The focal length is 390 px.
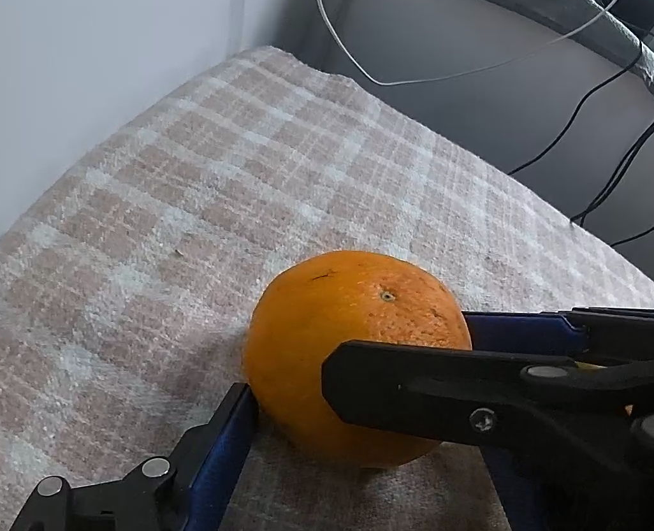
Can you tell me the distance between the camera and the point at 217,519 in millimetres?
73

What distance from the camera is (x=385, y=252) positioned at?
195 millimetres

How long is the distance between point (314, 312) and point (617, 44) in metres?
0.449

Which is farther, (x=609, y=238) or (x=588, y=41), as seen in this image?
(x=609, y=238)

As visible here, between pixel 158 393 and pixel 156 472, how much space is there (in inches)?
1.91

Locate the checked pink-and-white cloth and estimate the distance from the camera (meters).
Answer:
[195,195], 0.175 meters

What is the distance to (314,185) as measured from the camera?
0.683 feet

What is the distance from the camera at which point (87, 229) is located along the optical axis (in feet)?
0.468

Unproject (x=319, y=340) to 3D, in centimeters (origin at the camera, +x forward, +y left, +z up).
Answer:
(9.6, 0.2, -1.9)

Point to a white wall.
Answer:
[22,22]

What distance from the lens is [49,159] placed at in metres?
0.141

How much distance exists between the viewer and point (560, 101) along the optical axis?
366 mm

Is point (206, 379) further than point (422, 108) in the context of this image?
No

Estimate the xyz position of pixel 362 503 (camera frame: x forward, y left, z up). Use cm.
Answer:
(11.4, -1.0, -8.0)

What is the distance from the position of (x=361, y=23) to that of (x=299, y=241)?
1.126 ft

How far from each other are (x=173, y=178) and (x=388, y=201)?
118mm

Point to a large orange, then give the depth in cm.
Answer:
(312,328), 9.8 cm

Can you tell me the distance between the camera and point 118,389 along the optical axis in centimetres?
11.1

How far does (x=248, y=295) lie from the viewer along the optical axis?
15.2cm
